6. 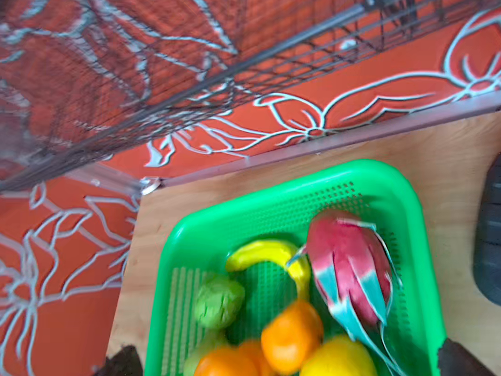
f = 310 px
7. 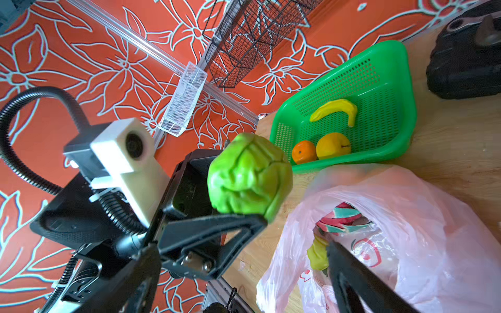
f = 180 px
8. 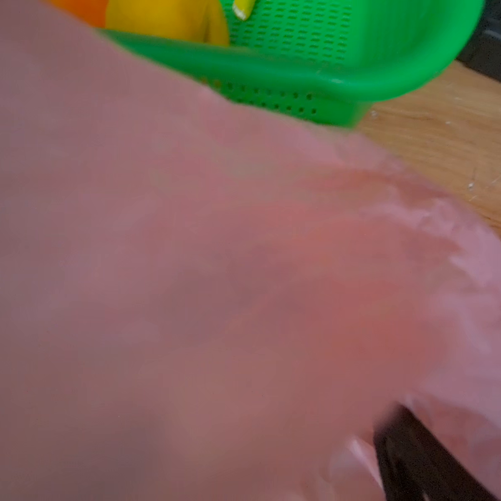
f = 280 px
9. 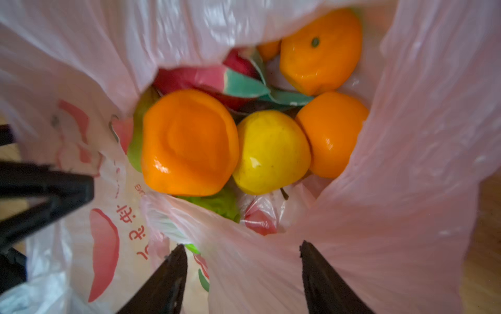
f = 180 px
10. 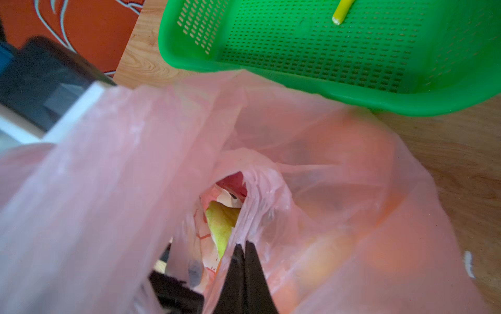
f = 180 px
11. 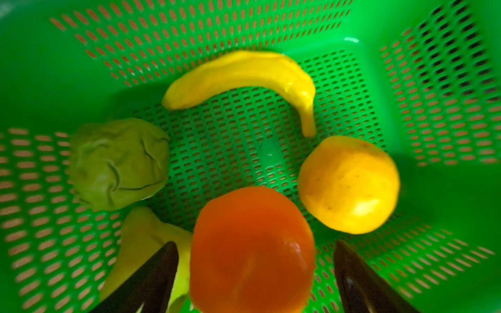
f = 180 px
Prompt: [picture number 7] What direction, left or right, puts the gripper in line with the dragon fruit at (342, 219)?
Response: right

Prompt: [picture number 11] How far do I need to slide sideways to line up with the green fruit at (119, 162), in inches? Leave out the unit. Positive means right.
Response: -3.6

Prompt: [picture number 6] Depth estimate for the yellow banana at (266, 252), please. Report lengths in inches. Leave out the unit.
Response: 17.1

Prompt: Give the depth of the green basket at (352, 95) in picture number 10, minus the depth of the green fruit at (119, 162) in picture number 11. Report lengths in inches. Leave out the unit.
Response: 0.8

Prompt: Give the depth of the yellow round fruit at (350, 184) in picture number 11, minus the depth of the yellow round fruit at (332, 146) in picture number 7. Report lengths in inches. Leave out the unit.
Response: -11.2

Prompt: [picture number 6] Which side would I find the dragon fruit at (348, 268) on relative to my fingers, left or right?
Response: right

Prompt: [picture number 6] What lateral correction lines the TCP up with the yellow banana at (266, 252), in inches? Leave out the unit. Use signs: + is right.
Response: -1.2

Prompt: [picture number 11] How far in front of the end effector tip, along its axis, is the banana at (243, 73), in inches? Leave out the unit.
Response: 4.8

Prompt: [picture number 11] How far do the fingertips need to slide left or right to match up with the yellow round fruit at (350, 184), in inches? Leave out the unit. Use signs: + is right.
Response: 2.8

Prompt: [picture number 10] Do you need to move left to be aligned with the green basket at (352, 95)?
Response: Nope.

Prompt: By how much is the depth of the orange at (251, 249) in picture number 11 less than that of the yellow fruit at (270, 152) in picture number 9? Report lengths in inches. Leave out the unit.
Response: 2.0

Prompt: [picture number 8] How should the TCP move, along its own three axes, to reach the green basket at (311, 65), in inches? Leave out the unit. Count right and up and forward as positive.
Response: [0.8, 3.8, 3.1]

